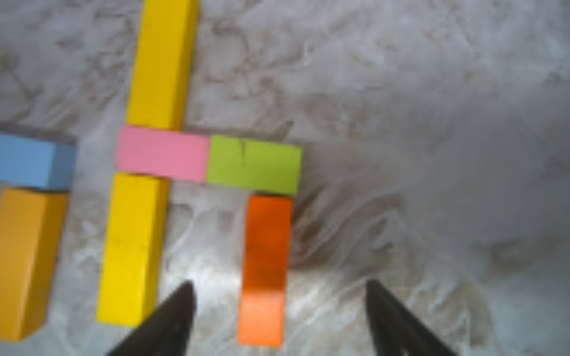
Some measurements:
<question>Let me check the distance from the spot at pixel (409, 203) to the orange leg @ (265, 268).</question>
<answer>Around 4.3 inches, point to point.</answer>
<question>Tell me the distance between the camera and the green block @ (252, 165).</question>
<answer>The green block @ (252, 165) sits about 5.1 inches away.</answer>
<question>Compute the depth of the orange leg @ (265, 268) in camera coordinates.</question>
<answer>5.1 inches or so.</answer>
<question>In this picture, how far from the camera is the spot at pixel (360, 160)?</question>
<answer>Roughly 5.7 inches from the viewpoint.</answer>
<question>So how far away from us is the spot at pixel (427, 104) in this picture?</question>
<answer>The camera is 5.7 inches from the spot at pixel (427, 104).</answer>
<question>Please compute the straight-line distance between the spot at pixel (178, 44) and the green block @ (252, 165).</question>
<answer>~3.5 inches</answer>
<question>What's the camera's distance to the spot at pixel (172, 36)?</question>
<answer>About 5.2 inches.</answer>
